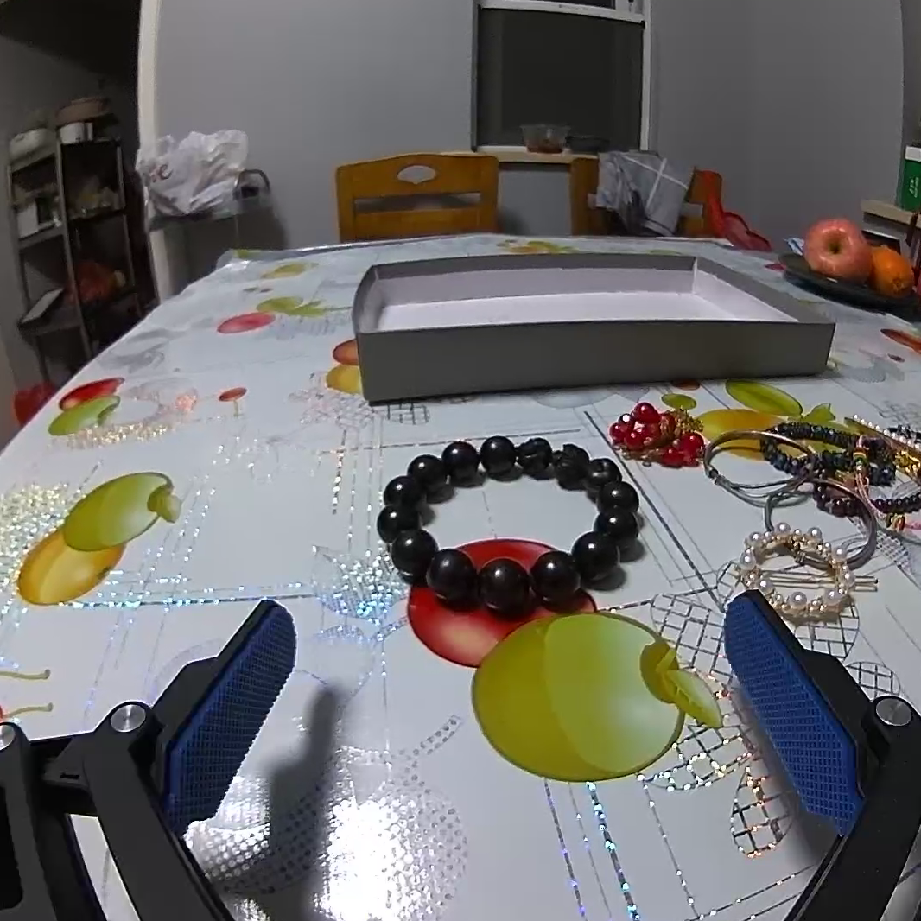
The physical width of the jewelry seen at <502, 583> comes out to 83 mm.
